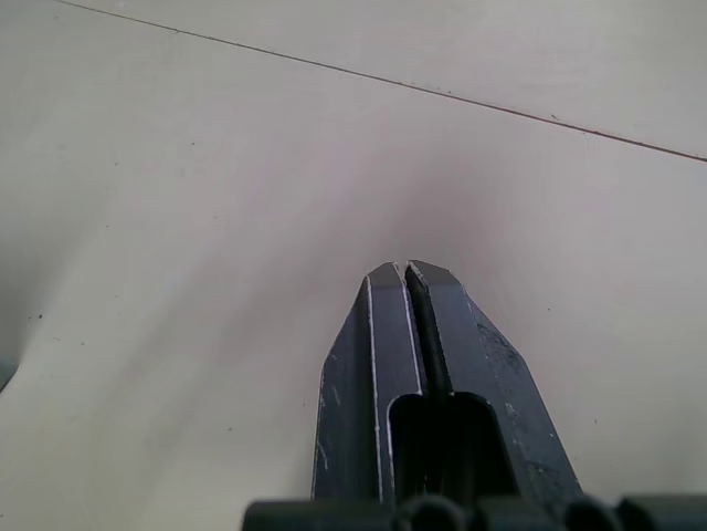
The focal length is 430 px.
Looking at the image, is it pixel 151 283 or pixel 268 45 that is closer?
pixel 151 283

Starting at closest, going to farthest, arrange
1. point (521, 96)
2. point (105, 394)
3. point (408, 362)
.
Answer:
point (408, 362) → point (105, 394) → point (521, 96)

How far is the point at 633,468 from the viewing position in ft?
0.28

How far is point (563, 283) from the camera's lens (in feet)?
0.37

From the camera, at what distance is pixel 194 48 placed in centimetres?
20.0

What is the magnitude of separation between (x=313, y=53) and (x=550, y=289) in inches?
5.50

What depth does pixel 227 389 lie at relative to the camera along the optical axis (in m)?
0.11

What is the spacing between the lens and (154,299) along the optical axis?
0.418 feet

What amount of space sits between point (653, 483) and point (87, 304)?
5.95 inches

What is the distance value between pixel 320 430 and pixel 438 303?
0.03m

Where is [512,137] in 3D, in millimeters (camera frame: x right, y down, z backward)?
(54, -43, -146)

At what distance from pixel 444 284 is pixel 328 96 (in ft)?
0.39

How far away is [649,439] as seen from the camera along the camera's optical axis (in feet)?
0.29

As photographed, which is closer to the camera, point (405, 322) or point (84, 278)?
point (405, 322)

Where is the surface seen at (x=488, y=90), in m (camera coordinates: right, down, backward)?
(0.051, -0.065, -0.161)

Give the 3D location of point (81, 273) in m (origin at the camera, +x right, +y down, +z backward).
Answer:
(-0.087, 0.003, -0.136)

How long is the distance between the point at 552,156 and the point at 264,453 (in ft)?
0.40

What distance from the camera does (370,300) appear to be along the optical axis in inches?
3.03

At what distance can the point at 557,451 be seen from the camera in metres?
0.06

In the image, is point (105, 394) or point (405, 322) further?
point (105, 394)

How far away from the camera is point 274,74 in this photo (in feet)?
0.59

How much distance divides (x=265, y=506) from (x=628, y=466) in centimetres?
7.7

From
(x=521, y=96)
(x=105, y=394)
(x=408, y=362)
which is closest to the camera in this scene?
(x=408, y=362)
